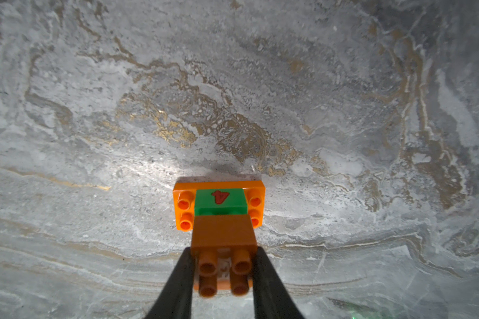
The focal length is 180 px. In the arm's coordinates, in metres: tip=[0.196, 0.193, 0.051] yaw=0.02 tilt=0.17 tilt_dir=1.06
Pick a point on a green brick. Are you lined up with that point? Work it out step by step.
Green brick: at (221, 202)
Spot straight below the gripper: (226, 258)
Offset right in the picture ≈ -0.001 m
Offset up in the picture ≈ 0.019 m
Picture right, in the arm's axes = (cos(yaw), sin(yaw)) = (cos(0.02), sin(0.02)) = (1.000, 0.020)
Picture up, in the arm's axes = (-sin(yaw), cos(yaw)) = (-0.020, 1.000)
Move = offset right × picture right + offset up × picture up = -0.001 × (1.000, 0.020) + 0.019 × (-0.020, 1.000) = (-0.001, 0.019) m
New position = tip + move = (0.196, 0.193) + (-0.001, 0.019) = (0.195, 0.212) m
Length of the move = √((-0.001)² + 0.019²) = 0.019 m
Lined up (within 0.02 m)? 0.019 < 0.02, so yes
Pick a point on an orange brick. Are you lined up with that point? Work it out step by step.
Orange brick: at (223, 231)
Spot straight below the gripper: (226, 258)
Offset right in the picture ≈ -0.002 m
Offset up in the picture ≈ 0.016 m
Picture right, in the arm's axes = (cos(yaw), sin(yaw)) = (cos(0.02), sin(0.02)) = (1.000, 0.020)
Picture up, in the arm's axes = (-sin(yaw), cos(yaw)) = (-0.020, 1.000)
Move = offset right × picture right + offset up × picture up = -0.002 × (1.000, 0.020) + 0.016 × (-0.020, 1.000) = (-0.002, 0.016) m
New position = tip + move = (0.196, 0.193) + (-0.002, 0.016) = (0.194, 0.209) m
Length of the move = √((-0.002)² + 0.016²) = 0.016 m
Lined up (within 0.02 m)? 0.016 < 0.02, so yes
